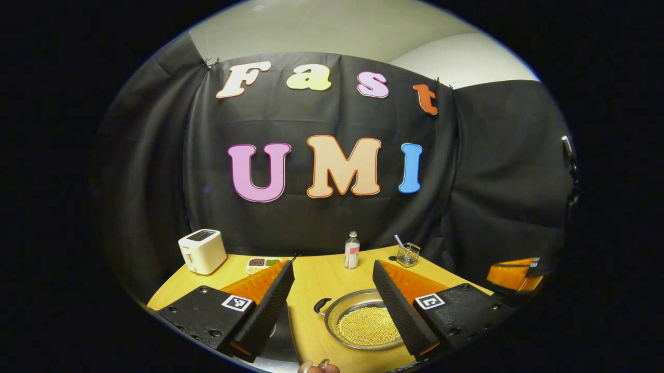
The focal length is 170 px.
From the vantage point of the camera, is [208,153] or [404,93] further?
[404,93]

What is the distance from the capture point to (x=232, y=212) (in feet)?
2.262

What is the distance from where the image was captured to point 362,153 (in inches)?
28.31

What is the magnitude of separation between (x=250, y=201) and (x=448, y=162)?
1.108 meters

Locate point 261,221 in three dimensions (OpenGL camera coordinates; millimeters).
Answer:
(-326, -160, -717)

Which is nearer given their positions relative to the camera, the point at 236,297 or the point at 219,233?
the point at 236,297

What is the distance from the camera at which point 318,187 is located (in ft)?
2.349

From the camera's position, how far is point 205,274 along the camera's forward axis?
0.430 metres

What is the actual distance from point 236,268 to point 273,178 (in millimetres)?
476

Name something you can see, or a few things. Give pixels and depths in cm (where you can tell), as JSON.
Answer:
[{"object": "black loop handle", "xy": [321, 304]}, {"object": "wooden table", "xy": [316, 283], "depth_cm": 51.7}]

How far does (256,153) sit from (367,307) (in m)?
0.774

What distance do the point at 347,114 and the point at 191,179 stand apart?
861 millimetres

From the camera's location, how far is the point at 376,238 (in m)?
0.808

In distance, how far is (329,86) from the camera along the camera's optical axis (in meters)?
0.661

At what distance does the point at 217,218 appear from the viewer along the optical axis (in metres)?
0.676

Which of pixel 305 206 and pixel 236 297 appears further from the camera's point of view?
pixel 305 206

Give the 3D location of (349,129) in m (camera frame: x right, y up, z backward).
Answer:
(0.082, 0.324, -0.712)

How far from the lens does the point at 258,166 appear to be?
26.73 inches
